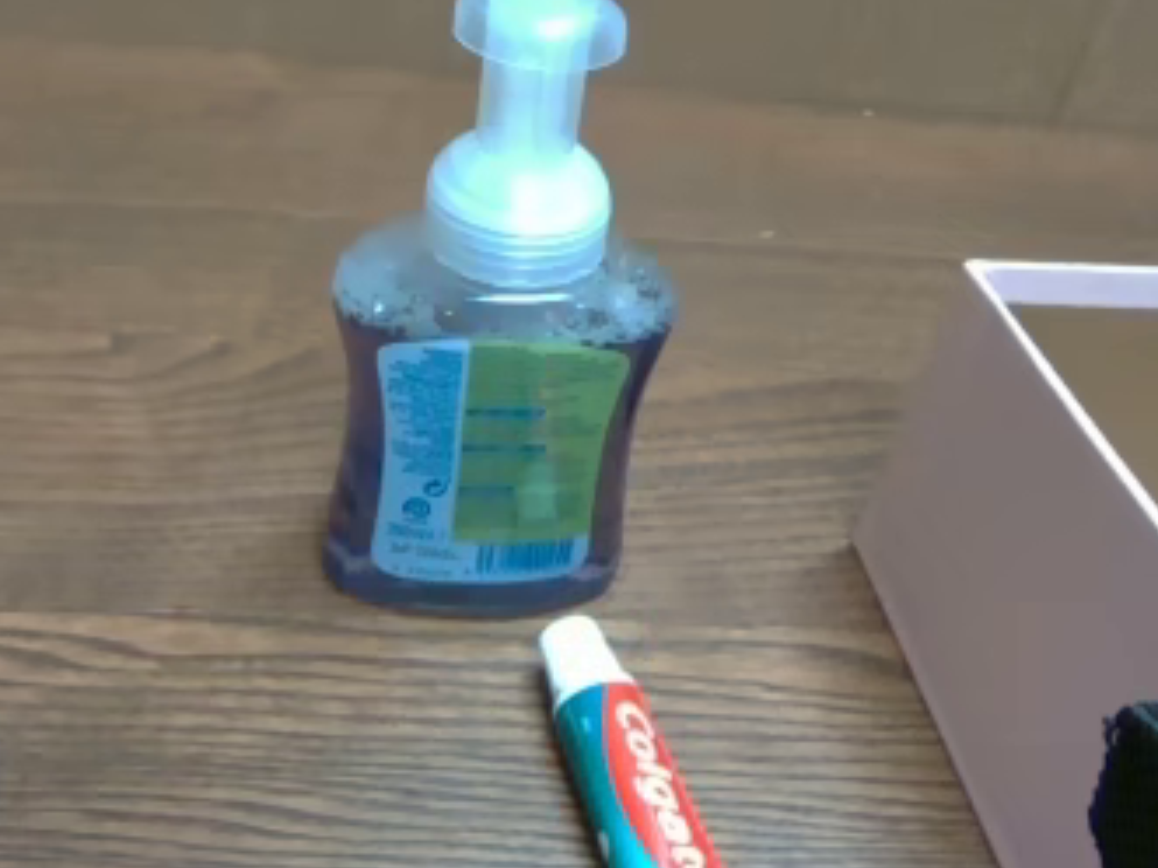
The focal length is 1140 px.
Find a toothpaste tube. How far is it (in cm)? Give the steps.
Pixel: (645, 834)
Opposite edges: (590, 825), (683, 783)
Size in the image = √((683 - 590)² + (825 - 783)²) = 102 px
Physical size ≈ 2.3 cm
Distance = focal length · physical size / size in the image = 1140 · 2.3 / 102 = 25.7 cm
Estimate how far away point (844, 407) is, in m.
0.41
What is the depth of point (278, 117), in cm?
53.9
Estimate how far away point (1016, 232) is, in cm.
53.9
